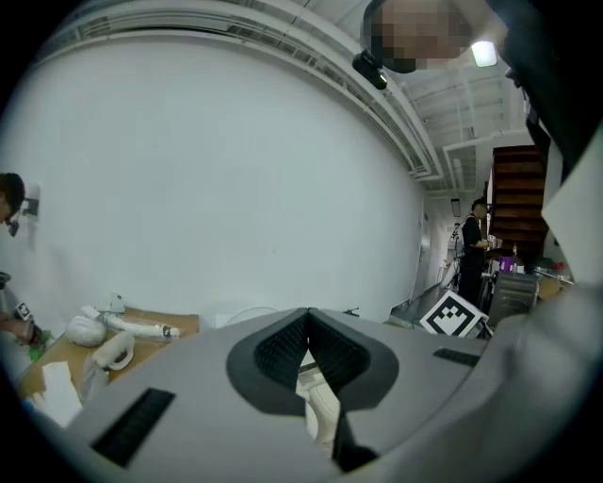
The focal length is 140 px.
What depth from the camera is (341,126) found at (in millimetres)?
1099

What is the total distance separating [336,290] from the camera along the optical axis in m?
1.11

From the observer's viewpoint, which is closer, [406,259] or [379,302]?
[379,302]

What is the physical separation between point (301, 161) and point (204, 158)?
59.2 cm

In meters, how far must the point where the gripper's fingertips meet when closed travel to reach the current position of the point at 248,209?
0.73

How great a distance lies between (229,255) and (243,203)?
0.942ft

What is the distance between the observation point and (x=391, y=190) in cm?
157.6

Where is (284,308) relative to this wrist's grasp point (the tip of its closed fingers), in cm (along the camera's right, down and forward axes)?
(-13.1, 39.4, 75.6)

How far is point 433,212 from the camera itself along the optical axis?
9.683 ft

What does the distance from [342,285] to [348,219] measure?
0.55 metres

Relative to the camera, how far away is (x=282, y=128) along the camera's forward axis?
81.1 cm

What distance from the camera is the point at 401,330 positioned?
67mm

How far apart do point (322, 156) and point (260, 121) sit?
19.99 inches

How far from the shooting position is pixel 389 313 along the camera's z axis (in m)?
1.72

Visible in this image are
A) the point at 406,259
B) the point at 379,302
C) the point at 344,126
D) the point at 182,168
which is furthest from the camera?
the point at 406,259

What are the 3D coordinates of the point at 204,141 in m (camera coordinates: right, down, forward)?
(-0.528, -0.529, 0.585)

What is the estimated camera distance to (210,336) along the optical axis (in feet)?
0.21

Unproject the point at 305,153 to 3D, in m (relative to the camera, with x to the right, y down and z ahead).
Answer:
(0.019, -0.613, 0.912)

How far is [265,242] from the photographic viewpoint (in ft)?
2.61

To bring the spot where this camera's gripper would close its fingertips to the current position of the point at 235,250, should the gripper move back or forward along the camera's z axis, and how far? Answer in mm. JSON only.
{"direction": "forward", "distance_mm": 599}

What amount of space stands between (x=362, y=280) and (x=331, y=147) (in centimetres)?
122.5

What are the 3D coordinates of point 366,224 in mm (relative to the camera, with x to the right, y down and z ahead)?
(611, -154, 1288)

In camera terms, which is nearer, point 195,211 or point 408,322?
point 195,211

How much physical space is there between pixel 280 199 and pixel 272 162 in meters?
0.23

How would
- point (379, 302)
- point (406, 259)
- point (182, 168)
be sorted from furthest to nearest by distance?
point (406, 259) > point (379, 302) > point (182, 168)

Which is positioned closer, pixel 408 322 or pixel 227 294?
pixel 227 294

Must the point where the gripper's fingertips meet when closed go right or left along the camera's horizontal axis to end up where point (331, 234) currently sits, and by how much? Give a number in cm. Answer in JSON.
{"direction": "right", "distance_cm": 20.2}
